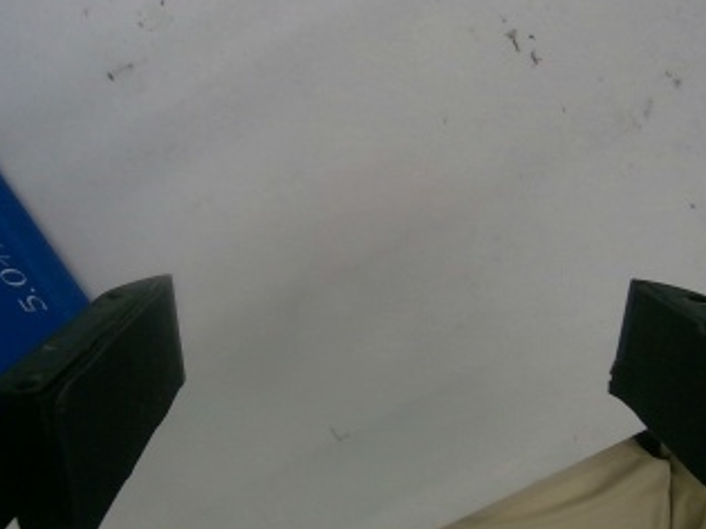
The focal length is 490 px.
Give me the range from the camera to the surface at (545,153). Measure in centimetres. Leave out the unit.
18.2

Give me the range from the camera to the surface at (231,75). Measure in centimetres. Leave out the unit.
17.7

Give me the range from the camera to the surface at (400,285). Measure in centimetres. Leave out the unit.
19.1

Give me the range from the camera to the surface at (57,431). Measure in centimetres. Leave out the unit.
6.2

